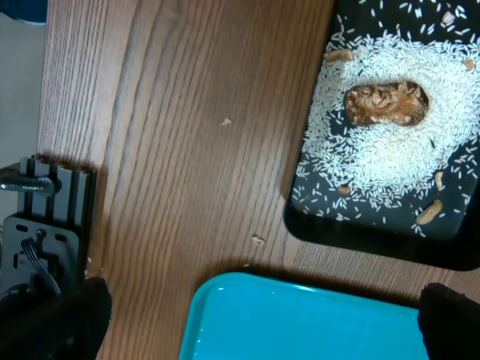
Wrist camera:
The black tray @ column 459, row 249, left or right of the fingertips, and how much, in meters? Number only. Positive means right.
0.184
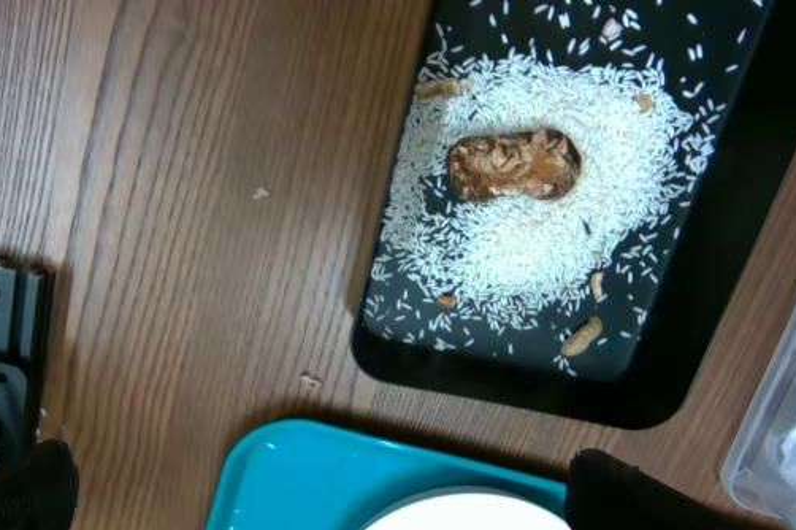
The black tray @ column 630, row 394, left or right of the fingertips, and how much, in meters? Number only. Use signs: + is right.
0.185
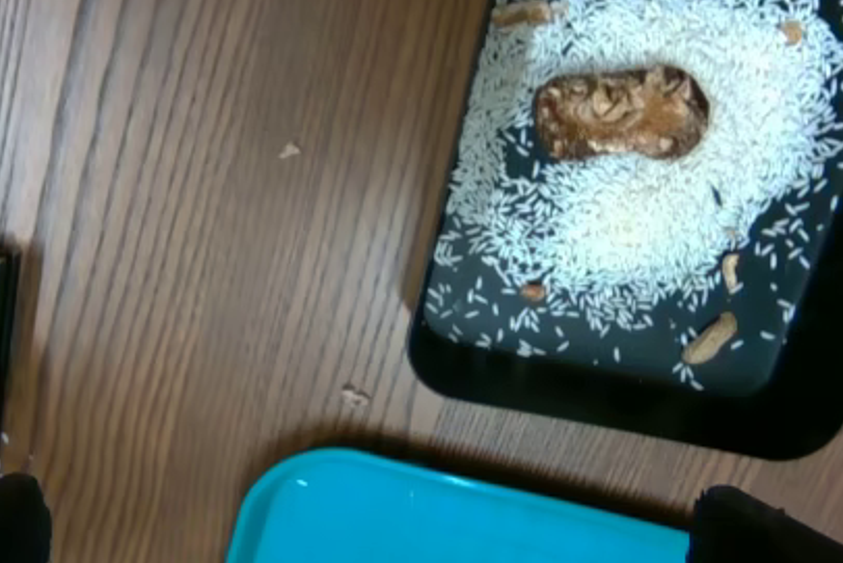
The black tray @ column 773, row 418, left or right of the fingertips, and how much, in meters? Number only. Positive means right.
0.183
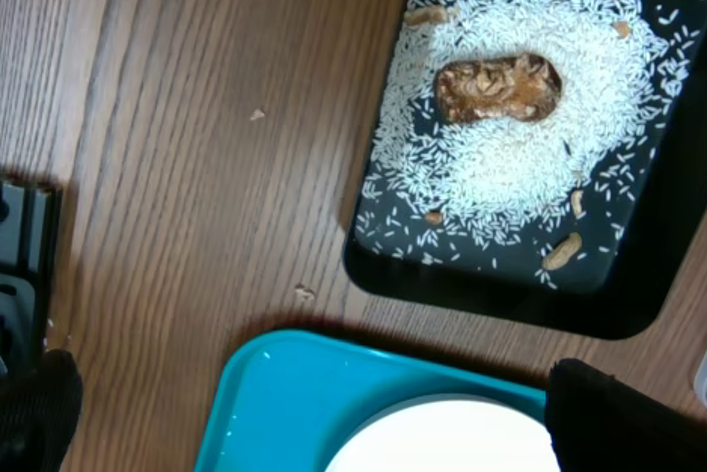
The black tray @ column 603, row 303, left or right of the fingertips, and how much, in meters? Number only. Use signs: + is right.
0.184
